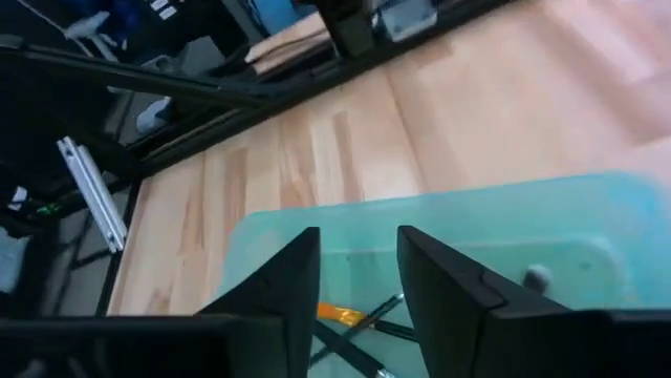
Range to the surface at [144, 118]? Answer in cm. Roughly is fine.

54 cm

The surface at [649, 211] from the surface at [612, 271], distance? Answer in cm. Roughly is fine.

5 cm

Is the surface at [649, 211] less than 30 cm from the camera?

yes

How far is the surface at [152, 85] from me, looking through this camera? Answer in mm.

380 mm

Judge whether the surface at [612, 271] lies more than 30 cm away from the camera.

no

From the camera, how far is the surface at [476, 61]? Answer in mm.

334 mm

